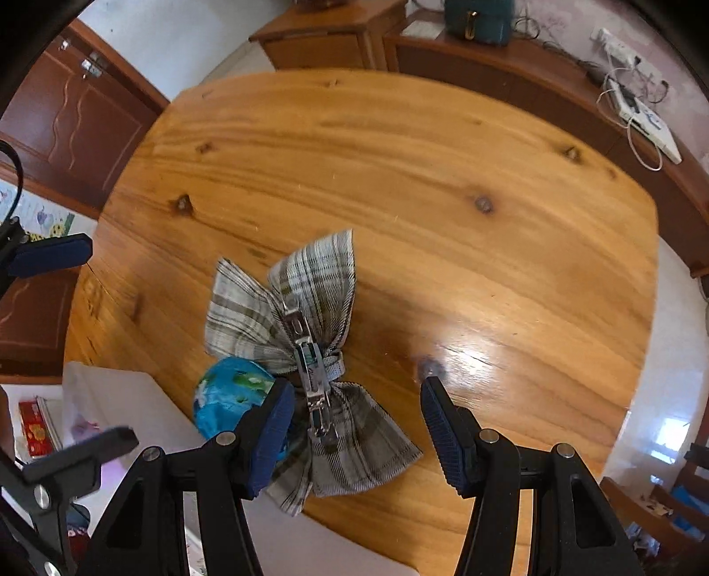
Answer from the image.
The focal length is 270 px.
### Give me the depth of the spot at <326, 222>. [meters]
0.197 meters

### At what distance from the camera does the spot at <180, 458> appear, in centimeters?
6.2 centimeters

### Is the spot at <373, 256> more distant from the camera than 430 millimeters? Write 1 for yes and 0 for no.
0

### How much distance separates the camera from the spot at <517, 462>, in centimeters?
6.0 centimeters

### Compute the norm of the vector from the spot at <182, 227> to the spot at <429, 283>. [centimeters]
21.9 centimeters

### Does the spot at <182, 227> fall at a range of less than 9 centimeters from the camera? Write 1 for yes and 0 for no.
0

